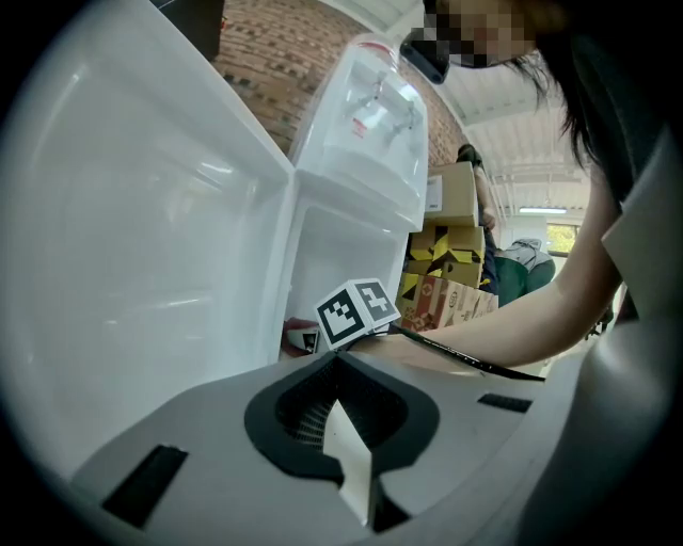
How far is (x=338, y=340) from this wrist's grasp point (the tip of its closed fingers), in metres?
0.080

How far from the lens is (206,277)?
138 millimetres

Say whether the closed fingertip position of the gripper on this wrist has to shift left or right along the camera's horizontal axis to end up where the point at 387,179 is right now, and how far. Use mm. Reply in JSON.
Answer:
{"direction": "right", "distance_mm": 68}

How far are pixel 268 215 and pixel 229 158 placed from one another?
8.0cm

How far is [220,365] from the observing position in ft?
0.522

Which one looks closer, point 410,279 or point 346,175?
point 346,175

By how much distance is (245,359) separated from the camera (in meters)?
0.186

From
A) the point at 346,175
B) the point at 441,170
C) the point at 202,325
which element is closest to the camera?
the point at 202,325

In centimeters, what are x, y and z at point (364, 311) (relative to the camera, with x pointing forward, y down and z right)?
(17.5, 4.5, 2.4)

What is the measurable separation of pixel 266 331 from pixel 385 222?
0.295 metres

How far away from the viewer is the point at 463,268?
53.5 cm

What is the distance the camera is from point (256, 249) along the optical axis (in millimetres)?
185

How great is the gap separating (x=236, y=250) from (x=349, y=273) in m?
0.365

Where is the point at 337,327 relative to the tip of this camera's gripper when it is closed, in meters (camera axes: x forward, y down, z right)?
(0.077, 0.015, -0.014)

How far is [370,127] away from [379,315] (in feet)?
1.241

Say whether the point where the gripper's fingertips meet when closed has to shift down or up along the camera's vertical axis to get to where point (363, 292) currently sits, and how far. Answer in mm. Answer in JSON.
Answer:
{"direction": "up", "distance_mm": 27}

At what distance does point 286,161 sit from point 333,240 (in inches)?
11.52

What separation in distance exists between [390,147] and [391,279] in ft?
1.018

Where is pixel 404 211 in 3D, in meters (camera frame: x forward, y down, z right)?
(0.300, -0.120, 0.125)

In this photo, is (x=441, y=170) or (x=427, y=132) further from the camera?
(x=441, y=170)

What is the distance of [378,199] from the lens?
0.259m

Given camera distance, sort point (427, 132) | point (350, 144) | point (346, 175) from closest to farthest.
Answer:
point (346, 175), point (350, 144), point (427, 132)

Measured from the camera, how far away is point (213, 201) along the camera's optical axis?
5.11 inches

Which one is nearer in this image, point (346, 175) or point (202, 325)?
point (202, 325)

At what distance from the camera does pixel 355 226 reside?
12.57 inches

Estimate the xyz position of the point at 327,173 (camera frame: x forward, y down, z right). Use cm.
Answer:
(20.7, -14.0, -2.2)

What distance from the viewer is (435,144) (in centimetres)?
123.5
